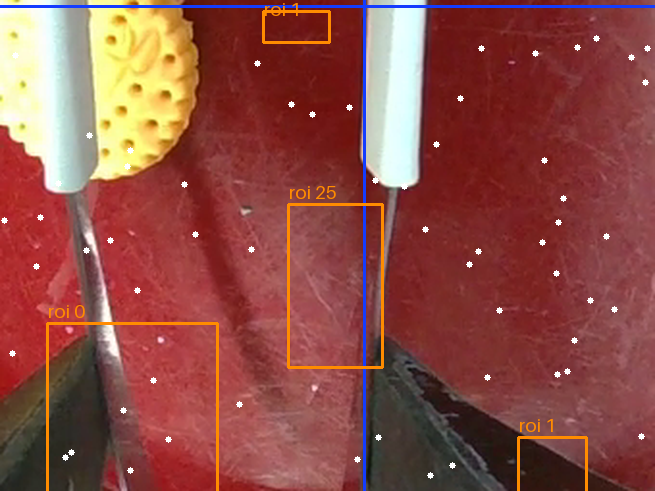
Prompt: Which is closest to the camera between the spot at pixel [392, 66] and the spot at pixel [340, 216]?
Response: the spot at pixel [392, 66]

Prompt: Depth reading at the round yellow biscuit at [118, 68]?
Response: 16.1 cm

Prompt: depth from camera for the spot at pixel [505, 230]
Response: 17.9 cm

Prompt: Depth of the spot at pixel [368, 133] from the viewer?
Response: 13.2 cm

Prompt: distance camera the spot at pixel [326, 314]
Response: 19.4 cm

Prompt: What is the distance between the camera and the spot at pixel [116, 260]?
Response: 19.5 cm

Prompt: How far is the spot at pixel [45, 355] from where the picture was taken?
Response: 21.2 cm

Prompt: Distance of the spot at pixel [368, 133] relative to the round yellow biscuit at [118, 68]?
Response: 5.9 cm

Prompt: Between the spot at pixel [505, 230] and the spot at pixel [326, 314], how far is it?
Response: 4.5 cm

